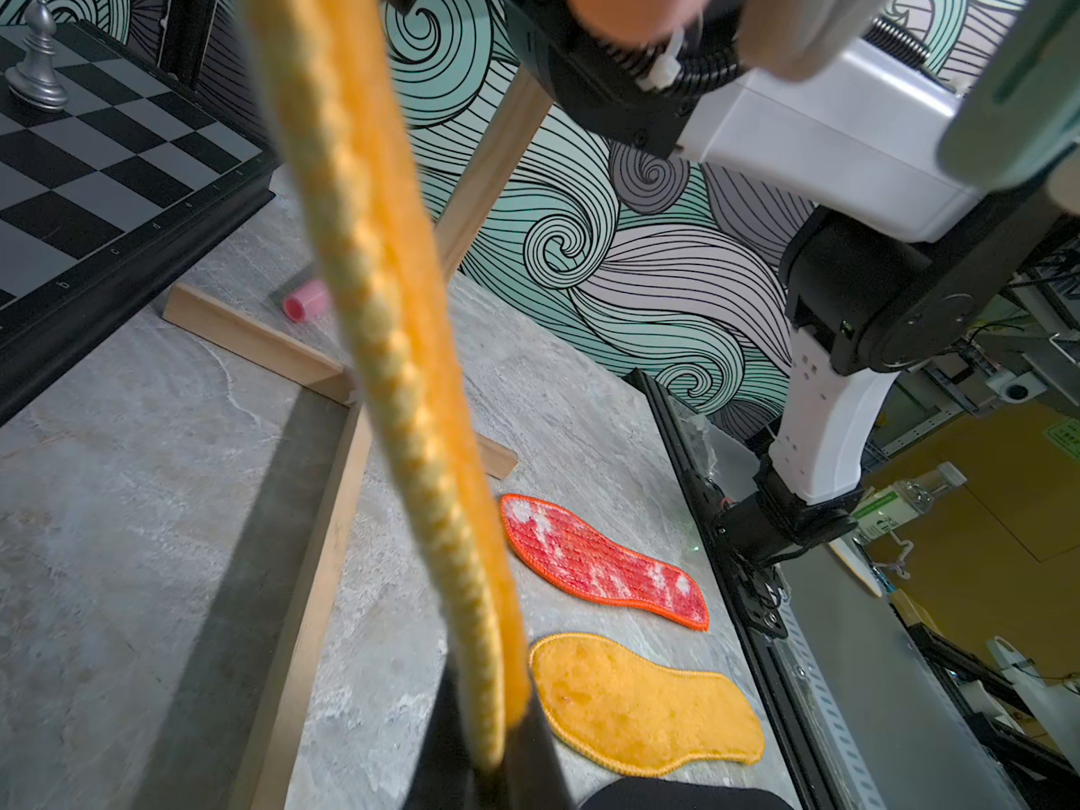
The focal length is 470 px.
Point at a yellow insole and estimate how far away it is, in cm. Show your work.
Position in the image: (646, 718)
Endpoints: (624, 774), (658, 665)
Span in pixels = sqrt((658 - 624)**2 + (774 - 665)**2) = 114 px
Actual span ~ 8.1 cm
Distance = focal length * actual span / span in pixels = 470 * 8.1 / 114 = 33.4 cm
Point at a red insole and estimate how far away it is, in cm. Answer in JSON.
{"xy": [591, 568], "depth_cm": 38.2}
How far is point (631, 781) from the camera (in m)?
0.284
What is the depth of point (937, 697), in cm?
64.1
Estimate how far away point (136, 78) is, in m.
0.385
